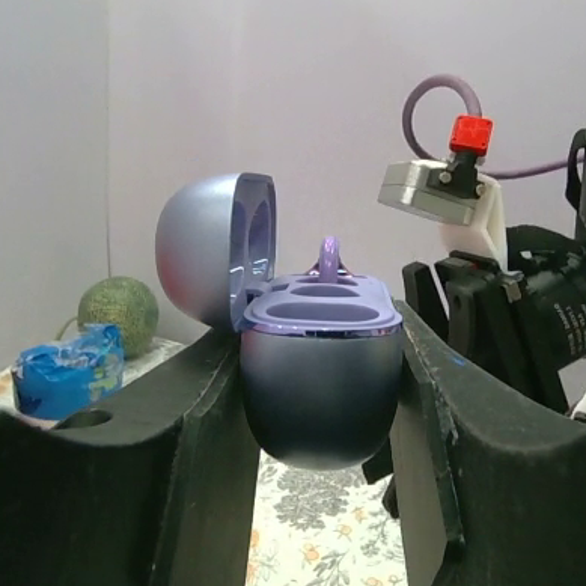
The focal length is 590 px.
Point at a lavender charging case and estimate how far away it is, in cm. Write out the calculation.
Location: (321, 357)
Edges: (207, 179), (376, 452)
Apparent span = √((376 − 207)² + (452 − 179)²) = 321 px
True span ≈ 5.3 cm
Distance = focal length × true span ÷ apparent span = 590 × 5.3 ÷ 321 = 9.7 cm
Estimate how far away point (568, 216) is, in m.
0.758
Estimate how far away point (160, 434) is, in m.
0.064
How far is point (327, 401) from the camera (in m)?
0.090
